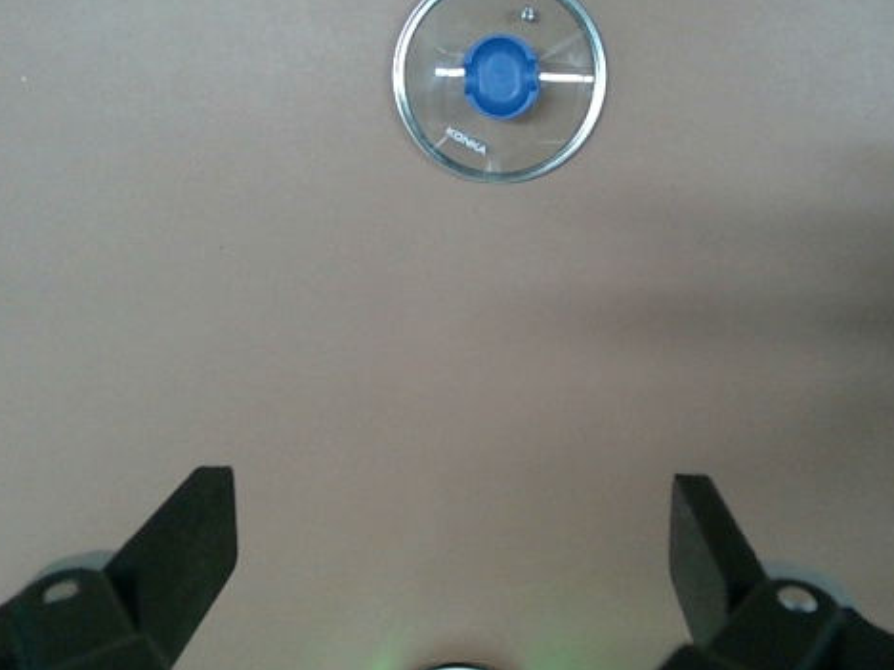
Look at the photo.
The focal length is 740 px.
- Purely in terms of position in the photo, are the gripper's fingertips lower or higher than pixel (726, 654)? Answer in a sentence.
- The gripper's fingertips are higher in the photo.
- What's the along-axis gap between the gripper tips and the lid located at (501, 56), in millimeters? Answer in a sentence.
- Moving straight along its axis, the tool tip reaches the level of the lid located at (501, 56) after 407 millimeters.
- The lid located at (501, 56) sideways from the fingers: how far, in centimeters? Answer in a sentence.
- Lining my fingers up with the lid located at (501, 56) takes a sideways move of 1.0 centimeters right.
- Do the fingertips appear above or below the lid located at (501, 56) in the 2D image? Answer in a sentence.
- The fingertips appear below the lid located at (501, 56) in the 2D image.
